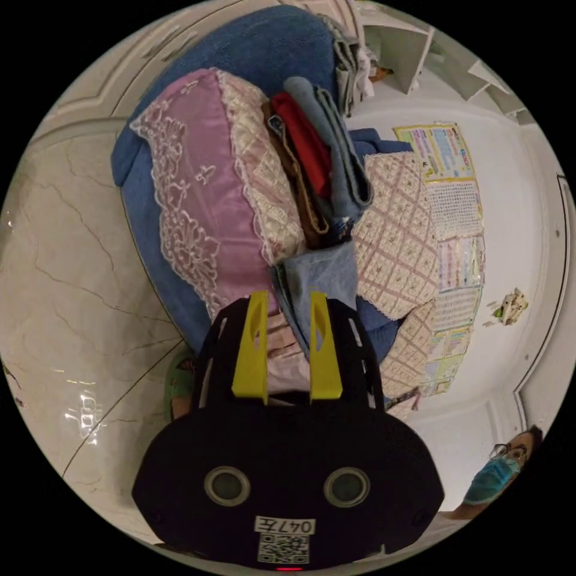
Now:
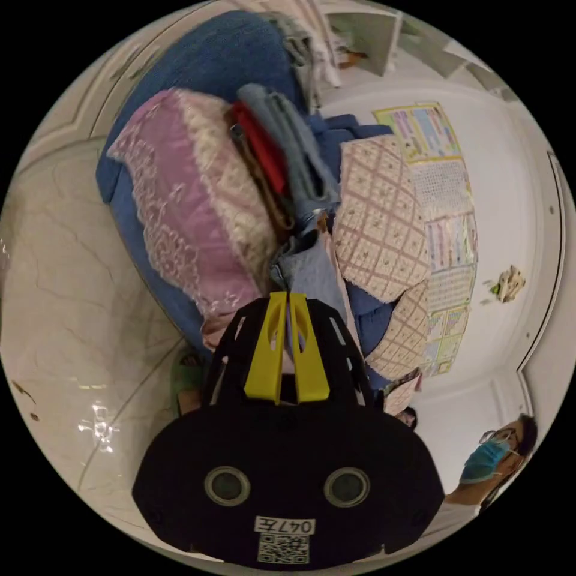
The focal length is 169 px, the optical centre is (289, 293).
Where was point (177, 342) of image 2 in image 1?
[176, 344]
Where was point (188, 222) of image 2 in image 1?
[213, 209]
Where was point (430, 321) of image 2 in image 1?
[433, 340]
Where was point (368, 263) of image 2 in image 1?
[380, 278]
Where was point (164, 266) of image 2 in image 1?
[178, 257]
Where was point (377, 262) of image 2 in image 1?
[389, 278]
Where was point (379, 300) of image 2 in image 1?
[387, 316]
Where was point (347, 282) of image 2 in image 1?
[358, 297]
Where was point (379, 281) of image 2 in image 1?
[389, 297]
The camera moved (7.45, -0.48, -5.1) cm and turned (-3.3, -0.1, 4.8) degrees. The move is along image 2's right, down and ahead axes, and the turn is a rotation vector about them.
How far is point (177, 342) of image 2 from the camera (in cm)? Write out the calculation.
Match in image 1: (176, 344)
Lens distortion: too large to triangulate
Estimated depth: about 96.3 cm
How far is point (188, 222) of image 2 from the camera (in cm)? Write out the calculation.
Match in image 1: (213, 209)
Lens distortion: too large to triangulate
Estimated depth: about 34.0 cm
